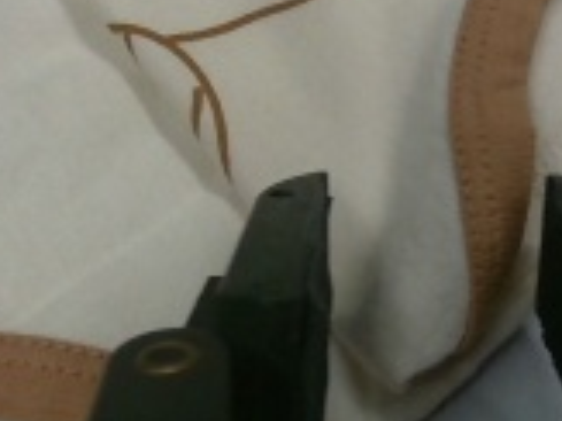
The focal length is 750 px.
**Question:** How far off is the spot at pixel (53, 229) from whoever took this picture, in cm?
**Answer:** 10.4 centimeters

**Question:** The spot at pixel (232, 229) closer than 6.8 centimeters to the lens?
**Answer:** No

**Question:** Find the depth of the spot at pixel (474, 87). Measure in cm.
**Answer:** 10.2 centimeters

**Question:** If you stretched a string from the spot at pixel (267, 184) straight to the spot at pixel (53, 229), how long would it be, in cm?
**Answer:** 2.9 centimeters

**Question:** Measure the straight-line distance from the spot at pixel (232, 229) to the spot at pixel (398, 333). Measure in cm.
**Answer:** 2.7 centimeters

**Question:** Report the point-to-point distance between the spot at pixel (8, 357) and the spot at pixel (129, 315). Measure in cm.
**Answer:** 1.5 centimeters

